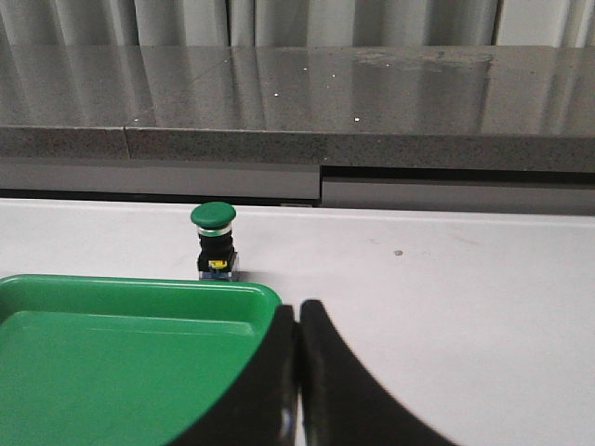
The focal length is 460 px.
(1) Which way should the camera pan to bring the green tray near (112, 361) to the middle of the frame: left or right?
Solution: left
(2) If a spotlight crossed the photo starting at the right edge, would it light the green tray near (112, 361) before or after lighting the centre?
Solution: after
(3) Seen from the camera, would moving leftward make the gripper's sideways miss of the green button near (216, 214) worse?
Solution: no
